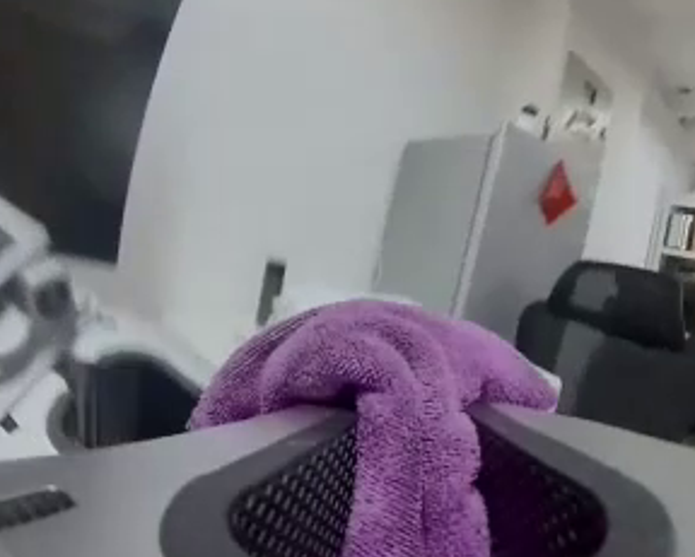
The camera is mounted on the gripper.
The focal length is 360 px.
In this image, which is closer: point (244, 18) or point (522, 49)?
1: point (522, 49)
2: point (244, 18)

2: point (244, 18)

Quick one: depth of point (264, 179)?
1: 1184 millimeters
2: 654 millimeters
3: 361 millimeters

1: 1184 millimeters

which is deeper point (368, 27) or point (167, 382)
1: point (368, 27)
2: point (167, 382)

1: point (368, 27)

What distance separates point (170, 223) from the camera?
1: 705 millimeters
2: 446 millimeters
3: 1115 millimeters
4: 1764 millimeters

3: 1115 millimeters

